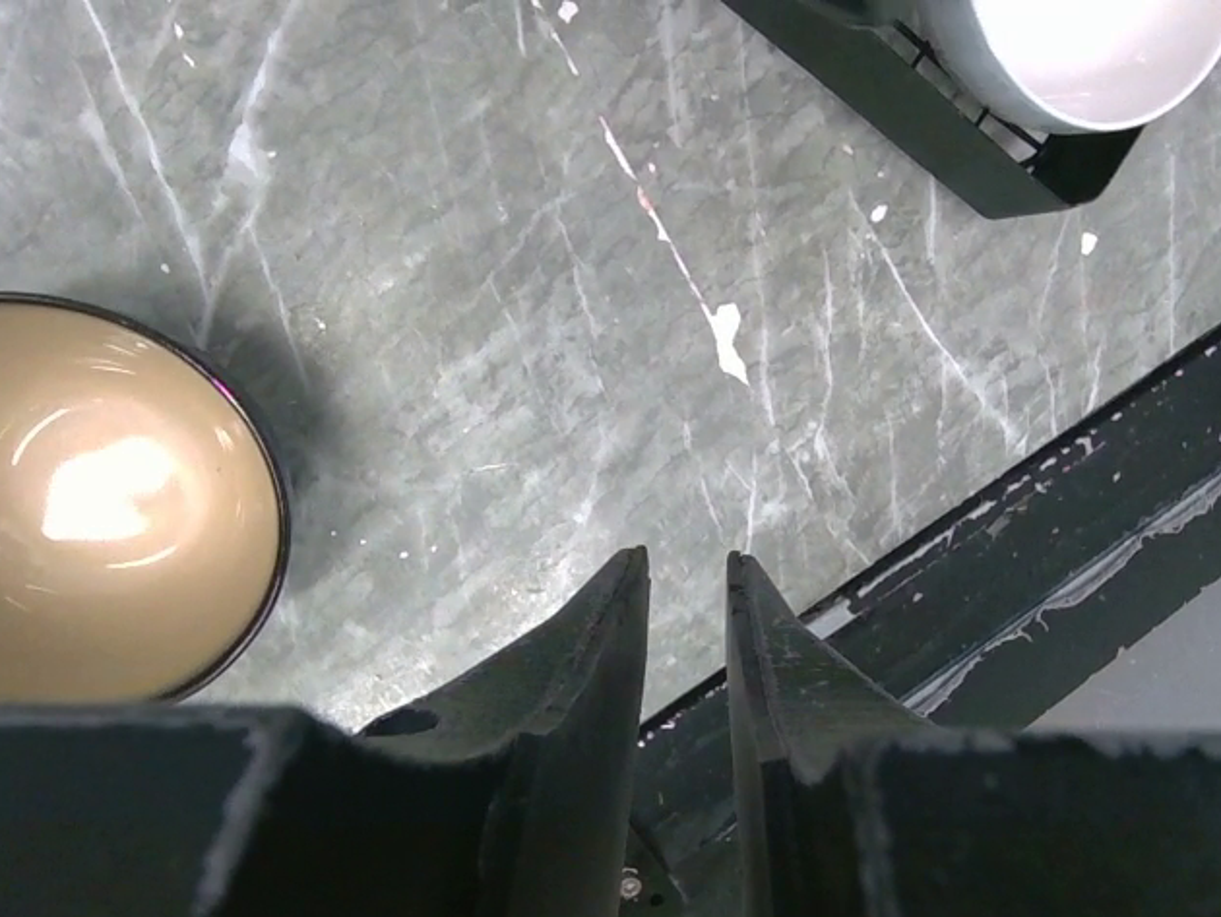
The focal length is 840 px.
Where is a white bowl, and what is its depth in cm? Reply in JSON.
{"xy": [1080, 66], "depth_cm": 27.5}
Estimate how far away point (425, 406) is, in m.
0.311
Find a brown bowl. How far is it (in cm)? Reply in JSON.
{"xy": [92, 475], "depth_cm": 27.4}
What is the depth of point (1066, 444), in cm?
39.9
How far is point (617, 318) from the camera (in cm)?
32.5
